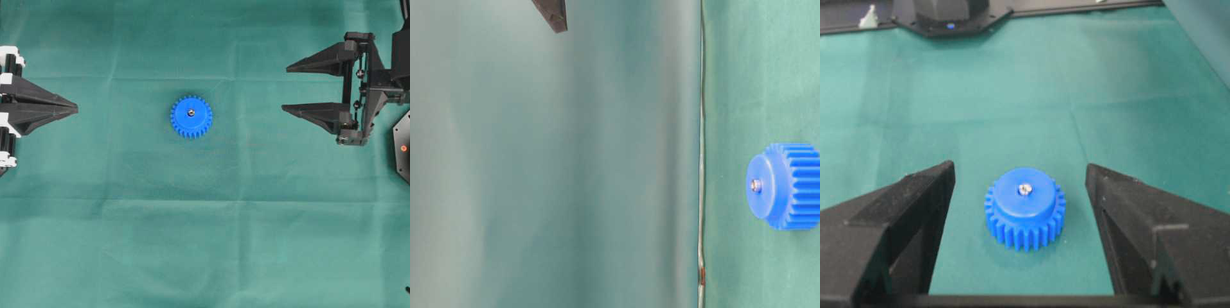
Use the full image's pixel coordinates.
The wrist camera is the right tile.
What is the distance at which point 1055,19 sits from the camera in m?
0.69

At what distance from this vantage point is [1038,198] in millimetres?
392

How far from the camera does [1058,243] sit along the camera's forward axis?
0.41 meters

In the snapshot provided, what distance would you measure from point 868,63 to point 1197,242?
2.007ft

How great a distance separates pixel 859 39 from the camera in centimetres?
66.0

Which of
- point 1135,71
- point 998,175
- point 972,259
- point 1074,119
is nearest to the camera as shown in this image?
point 972,259

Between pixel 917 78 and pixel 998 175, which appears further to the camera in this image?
pixel 917 78

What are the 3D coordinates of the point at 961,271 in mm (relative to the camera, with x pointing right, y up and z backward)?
(-57, -104, -390)

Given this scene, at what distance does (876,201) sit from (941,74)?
1.686ft

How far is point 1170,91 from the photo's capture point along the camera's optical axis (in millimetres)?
563

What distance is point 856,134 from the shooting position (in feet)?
1.69

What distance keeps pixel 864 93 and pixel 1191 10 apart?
1.668 ft

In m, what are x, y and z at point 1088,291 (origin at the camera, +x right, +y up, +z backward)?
(0.060, -0.118, -0.375)

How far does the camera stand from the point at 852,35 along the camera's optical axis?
667 millimetres

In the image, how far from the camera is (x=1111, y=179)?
0.13m

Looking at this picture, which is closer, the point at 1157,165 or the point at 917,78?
the point at 1157,165

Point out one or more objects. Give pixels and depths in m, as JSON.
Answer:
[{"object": "gear", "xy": [1025, 208], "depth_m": 0.384}]

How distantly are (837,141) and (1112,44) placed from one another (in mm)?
418
